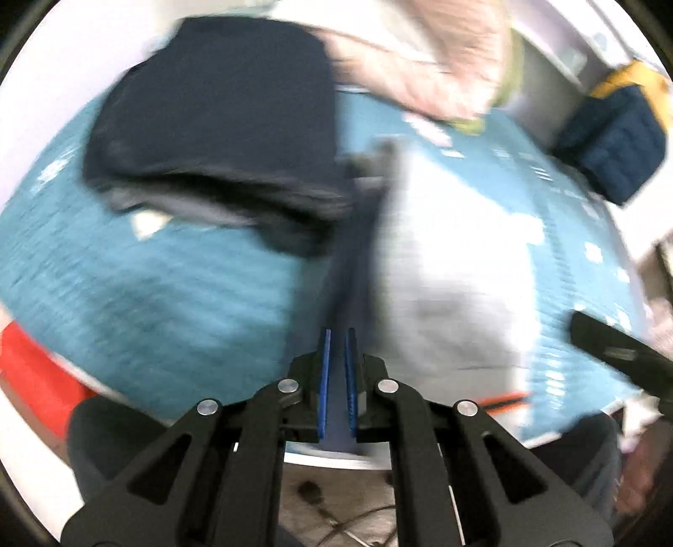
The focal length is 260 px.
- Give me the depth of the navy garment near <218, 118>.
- 160 mm.
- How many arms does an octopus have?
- An octopus has eight arms.
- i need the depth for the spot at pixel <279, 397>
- 69 mm.
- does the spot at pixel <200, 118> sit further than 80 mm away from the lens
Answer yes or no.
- Yes.
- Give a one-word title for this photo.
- Laundry
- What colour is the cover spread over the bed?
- The cover is teal blue.
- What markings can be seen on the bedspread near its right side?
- It has scattered pale, whitish markings.
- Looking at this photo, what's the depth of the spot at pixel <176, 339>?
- 165 mm.
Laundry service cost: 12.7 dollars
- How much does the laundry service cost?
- 12.7 dollars
